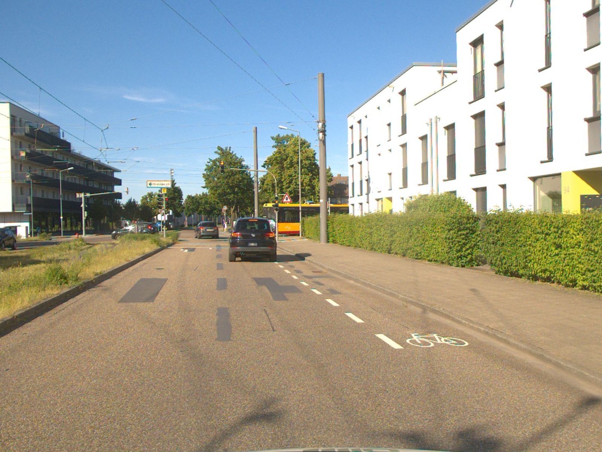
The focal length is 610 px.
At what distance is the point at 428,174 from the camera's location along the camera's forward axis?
2979 centimetres

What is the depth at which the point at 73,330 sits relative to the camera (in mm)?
8457

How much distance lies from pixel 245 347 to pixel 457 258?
11.4 m

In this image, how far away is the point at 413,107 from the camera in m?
31.9

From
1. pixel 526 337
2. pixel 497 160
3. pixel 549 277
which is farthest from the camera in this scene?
pixel 497 160

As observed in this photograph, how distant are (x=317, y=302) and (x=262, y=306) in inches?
45.9

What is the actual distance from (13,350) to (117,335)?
1302 millimetres

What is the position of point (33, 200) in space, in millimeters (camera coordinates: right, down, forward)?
(-34239, -3134, 78886)

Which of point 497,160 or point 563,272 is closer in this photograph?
point 563,272

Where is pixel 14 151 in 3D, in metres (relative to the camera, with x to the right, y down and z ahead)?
(-36.95, -9.20, 79.48)

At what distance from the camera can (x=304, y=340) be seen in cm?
785

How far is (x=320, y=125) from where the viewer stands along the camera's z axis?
36651 mm

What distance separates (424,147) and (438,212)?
496 inches

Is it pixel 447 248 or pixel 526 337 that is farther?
pixel 447 248

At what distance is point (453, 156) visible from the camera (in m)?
27.2

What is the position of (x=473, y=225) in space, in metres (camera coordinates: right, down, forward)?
(4.93, -0.03, 17.25)

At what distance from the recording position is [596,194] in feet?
58.6

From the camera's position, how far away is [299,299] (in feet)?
39.0

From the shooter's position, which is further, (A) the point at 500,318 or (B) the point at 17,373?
(A) the point at 500,318

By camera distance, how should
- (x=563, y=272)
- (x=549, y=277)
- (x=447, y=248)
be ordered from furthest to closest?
(x=447, y=248) → (x=549, y=277) → (x=563, y=272)

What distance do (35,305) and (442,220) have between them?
12.0 m

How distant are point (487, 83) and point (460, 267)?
9.88 meters

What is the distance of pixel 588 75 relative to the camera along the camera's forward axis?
17.1m
